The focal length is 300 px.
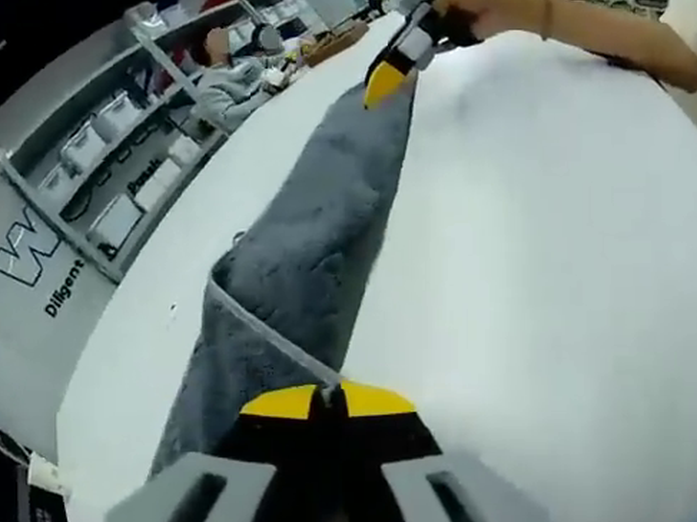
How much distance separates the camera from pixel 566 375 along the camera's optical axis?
102 millimetres

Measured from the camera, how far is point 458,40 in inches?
10.51

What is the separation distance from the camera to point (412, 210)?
0.22 m

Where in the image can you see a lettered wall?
[47,252]

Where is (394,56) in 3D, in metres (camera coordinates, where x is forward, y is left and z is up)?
(0.240, -0.048, 0.195)

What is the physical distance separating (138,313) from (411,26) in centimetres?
61.2

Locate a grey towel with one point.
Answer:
[305, 252]

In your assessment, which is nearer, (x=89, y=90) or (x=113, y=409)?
(x=113, y=409)

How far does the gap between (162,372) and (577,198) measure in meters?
0.42

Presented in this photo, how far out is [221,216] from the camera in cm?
48.2

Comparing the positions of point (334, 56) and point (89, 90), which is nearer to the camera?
point (334, 56)

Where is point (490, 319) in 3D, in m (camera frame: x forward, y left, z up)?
(0.141, -0.073, -0.030)

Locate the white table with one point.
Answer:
[548, 281]

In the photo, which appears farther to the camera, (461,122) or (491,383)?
(461,122)

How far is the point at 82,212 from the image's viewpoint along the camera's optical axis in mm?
1715

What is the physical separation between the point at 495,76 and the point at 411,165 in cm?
17.6

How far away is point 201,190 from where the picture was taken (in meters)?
0.74

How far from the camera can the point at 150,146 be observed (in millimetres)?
2251

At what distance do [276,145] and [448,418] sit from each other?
1.875 feet

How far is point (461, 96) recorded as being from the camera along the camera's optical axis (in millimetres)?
288
